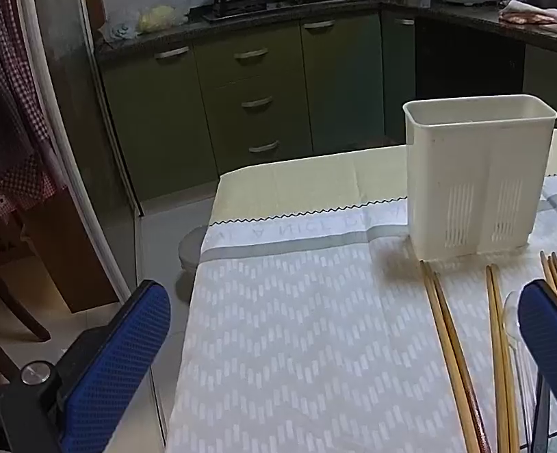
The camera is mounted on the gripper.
1. Is the spot at pixel x=423, y=435 in excess of 0.66m from the lens? Return a boolean.
false
2. how far is the spot at pixel x=211, y=36 from the spot at pixel x=298, y=241 in real life
1.39m
3. How far into the scene is the spot at pixel x=298, y=241, counting from the camera?
0.49m
4. Of the spot at pixel x=395, y=334 and the spot at pixel x=126, y=70, which has the smaller depth?
the spot at pixel x=395, y=334
